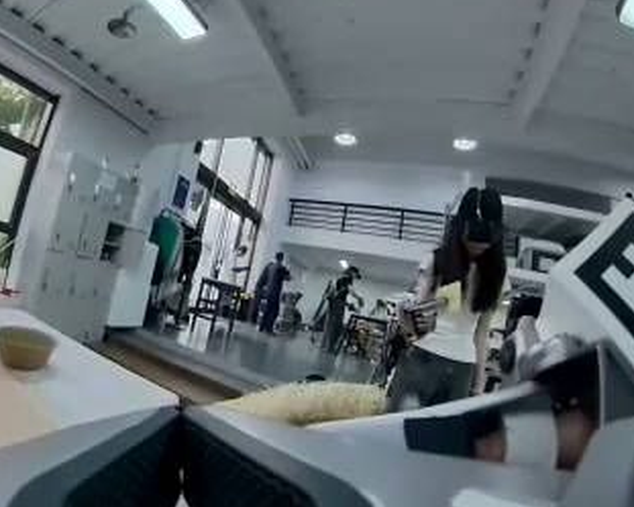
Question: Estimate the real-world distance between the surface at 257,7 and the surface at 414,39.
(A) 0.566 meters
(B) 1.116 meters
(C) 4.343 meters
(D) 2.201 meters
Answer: (B)

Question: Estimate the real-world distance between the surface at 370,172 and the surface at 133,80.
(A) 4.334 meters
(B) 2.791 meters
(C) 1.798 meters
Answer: (A)

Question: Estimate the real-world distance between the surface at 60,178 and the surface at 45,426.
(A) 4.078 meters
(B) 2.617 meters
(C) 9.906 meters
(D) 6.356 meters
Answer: (B)

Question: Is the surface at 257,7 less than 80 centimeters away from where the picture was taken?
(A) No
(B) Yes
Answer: (A)

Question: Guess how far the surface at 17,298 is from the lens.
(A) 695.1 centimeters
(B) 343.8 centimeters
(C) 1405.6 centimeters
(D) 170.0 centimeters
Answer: (D)

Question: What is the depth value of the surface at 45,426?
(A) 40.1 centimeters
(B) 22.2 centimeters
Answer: (B)

